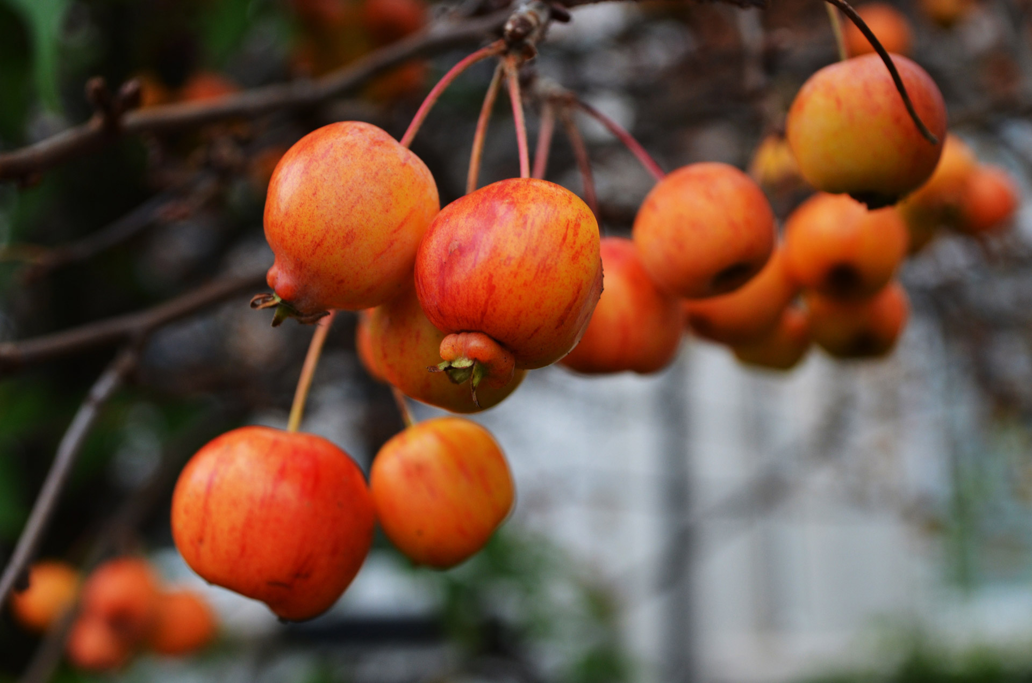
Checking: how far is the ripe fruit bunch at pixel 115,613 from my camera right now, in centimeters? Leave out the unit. 33.3
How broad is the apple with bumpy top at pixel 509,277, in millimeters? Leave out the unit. 27
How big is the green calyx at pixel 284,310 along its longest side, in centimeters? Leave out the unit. 1.0
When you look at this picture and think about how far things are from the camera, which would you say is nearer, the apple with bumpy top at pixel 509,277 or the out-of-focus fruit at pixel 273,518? apple with bumpy top
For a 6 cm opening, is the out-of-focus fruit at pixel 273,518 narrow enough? yep
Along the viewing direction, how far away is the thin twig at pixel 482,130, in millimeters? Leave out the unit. 180
